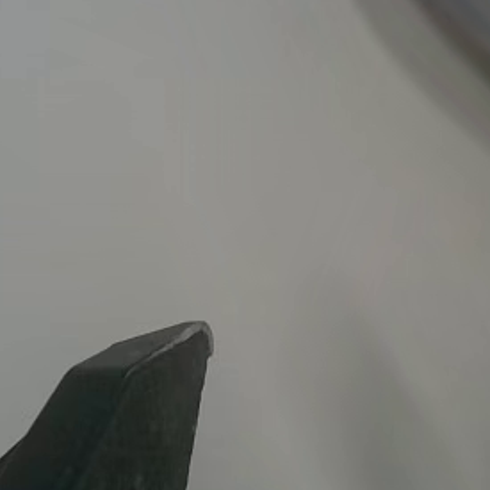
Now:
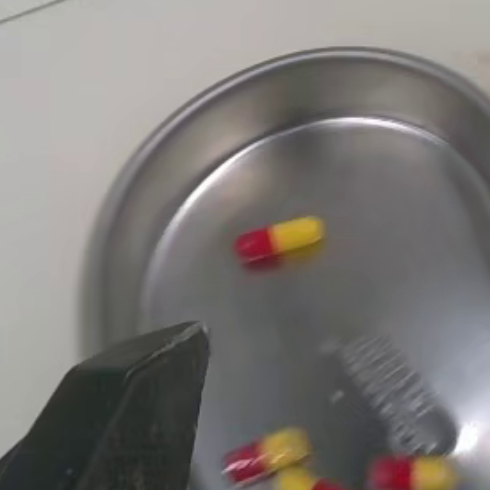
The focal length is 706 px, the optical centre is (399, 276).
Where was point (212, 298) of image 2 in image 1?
out of view
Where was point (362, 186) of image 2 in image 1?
out of view
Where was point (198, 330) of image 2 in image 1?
on the gripper
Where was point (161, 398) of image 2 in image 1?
on the gripper
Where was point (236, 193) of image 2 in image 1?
out of view
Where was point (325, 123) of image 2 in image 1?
out of view
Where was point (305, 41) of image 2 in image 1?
out of view
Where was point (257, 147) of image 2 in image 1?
out of view
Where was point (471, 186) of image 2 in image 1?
out of view
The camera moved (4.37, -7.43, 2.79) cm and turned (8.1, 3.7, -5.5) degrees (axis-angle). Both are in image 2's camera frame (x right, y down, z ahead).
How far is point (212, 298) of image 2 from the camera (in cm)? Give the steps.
Match in image 1: out of view, so can't triangulate
Estimated depth ~ 17.6 cm
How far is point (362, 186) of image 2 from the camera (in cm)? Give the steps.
Match in image 1: out of view, so can't triangulate
Estimated depth ~ 18.6 cm
